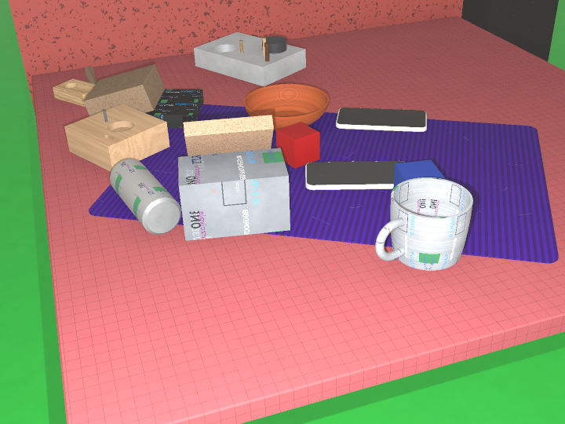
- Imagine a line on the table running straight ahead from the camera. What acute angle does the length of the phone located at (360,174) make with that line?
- 88°
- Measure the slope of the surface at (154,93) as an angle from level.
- 75°
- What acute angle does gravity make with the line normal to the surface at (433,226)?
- 89°
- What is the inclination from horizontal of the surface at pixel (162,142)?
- 90°
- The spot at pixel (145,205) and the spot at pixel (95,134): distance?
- 9.6 inches
